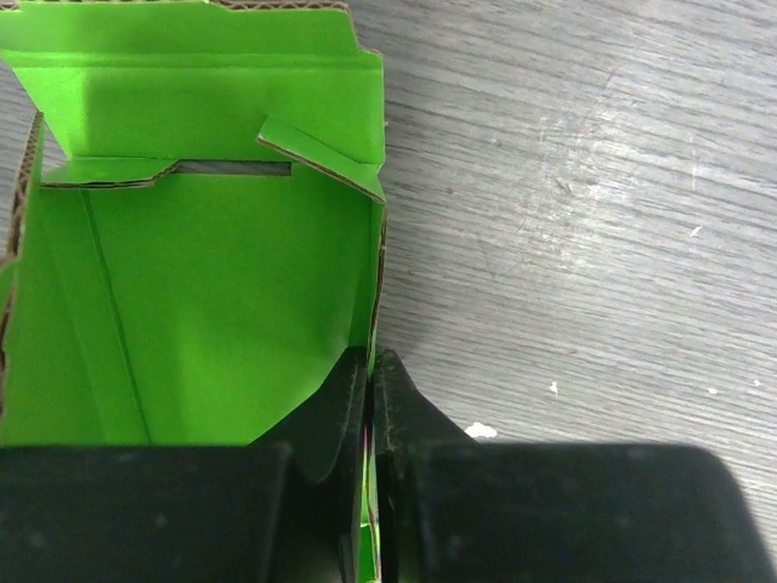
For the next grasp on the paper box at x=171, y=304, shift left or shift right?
Left

